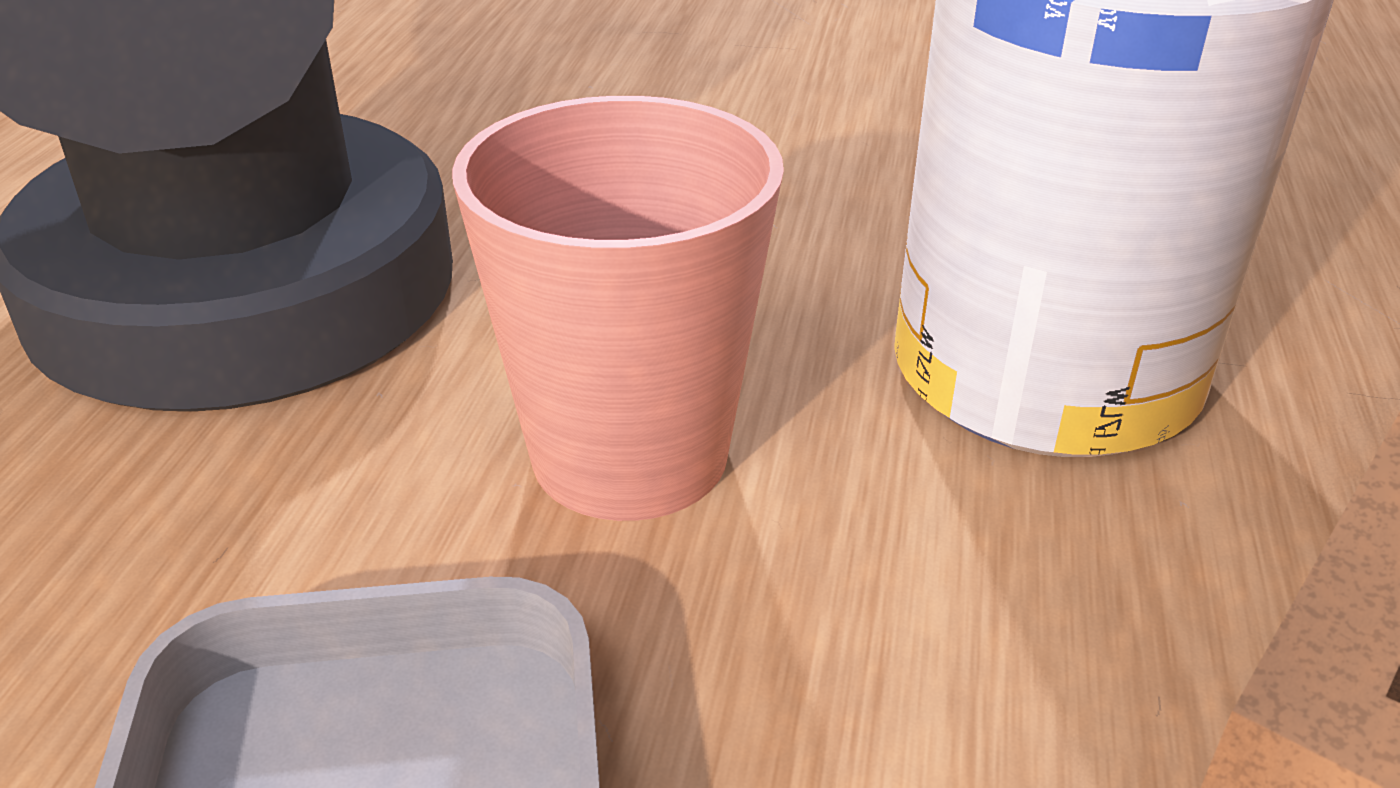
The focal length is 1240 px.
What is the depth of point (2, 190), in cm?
44.2
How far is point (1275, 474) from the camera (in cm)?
32.2
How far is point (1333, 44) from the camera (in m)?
0.557
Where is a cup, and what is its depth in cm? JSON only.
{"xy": [622, 313], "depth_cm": 26.0}
